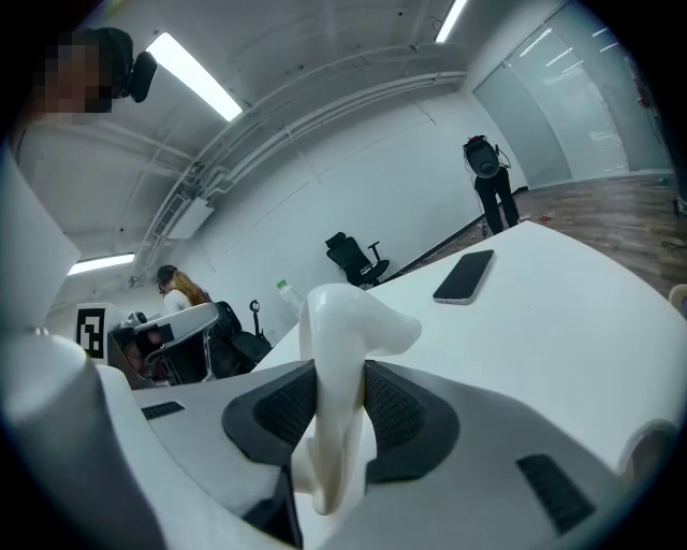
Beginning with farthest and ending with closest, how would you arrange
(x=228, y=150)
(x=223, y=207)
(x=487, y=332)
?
(x=223, y=207) > (x=228, y=150) > (x=487, y=332)

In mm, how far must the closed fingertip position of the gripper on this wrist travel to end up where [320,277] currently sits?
2632

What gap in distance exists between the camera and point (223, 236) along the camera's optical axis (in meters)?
2.518

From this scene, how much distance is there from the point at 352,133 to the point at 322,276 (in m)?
2.538

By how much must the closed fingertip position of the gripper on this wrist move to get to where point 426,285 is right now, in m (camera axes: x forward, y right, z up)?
(0.250, 0.200, 0.034)

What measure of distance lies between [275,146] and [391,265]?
262.9cm

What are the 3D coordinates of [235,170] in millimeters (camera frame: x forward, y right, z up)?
(1821, -1558, 1530)

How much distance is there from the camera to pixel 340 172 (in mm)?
2379

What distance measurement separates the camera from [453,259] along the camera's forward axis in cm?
37.4

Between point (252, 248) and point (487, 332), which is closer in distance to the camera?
point (487, 332)

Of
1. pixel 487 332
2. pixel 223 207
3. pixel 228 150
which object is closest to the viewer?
pixel 487 332

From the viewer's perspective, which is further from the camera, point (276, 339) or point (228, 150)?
point (276, 339)

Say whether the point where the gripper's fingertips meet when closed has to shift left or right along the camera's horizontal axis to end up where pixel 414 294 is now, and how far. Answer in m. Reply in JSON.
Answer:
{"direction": "right", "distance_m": 0.168}

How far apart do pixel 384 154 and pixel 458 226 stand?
186.3cm

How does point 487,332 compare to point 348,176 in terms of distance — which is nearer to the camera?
point 487,332

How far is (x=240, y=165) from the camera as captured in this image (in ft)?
5.956

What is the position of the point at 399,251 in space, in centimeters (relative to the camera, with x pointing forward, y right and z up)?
(268.1, 95.0, 42.9)

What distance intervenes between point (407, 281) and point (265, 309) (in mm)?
2922

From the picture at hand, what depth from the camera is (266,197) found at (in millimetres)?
2418

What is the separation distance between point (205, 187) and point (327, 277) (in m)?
2.459

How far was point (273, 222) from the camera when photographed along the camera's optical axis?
250.4 cm

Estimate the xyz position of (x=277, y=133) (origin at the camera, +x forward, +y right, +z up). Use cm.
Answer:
(171.3, -92.3, 197.8)

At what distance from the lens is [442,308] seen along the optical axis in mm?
255

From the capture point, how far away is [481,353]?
0.146 meters

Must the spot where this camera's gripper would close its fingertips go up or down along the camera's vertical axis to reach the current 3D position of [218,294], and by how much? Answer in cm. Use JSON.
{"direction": "down", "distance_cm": 30.0}

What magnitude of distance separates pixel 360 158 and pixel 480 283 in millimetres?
2887

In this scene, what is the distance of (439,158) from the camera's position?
7.577 feet
